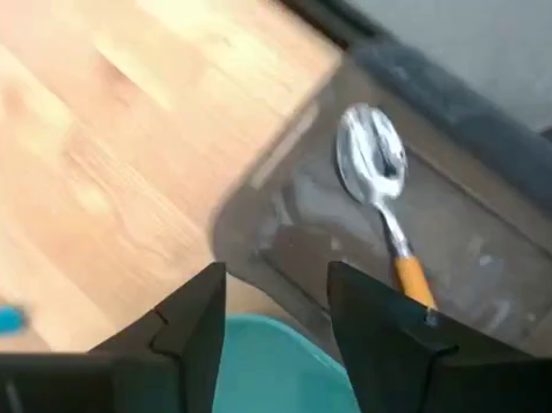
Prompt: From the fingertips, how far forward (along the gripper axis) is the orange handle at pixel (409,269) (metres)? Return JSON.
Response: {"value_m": 0.11}

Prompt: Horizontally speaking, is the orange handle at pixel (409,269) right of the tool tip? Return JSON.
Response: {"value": true}

